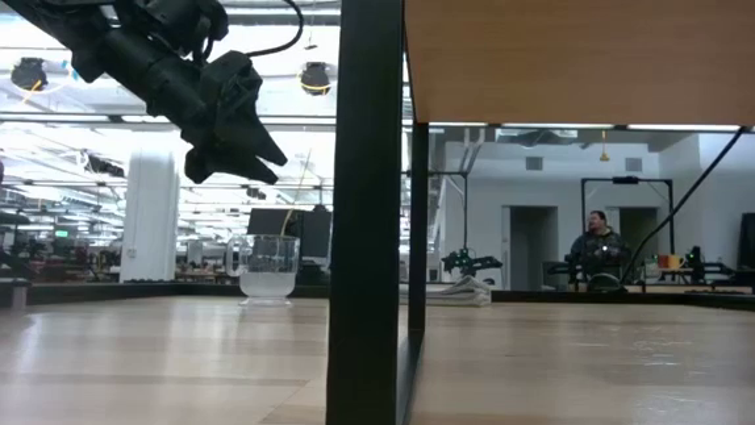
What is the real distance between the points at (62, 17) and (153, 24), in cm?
7.4
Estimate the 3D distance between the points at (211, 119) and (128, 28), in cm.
11.6
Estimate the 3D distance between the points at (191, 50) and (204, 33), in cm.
2.4
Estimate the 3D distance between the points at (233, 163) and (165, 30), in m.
0.149
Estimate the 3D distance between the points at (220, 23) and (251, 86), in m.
0.074
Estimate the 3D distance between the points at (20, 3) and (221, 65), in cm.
20.3
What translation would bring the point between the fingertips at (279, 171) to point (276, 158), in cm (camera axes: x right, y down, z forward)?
0.5, -1.1, -2.3
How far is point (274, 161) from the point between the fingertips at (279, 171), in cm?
2.7
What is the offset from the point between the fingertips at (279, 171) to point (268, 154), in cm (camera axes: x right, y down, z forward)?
-0.2, -1.4, -2.9
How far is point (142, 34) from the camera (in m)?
0.441
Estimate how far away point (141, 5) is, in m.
0.439
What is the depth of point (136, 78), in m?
0.431
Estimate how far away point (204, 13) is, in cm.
46.3
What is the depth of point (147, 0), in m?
0.453
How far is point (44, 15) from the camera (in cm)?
40.0
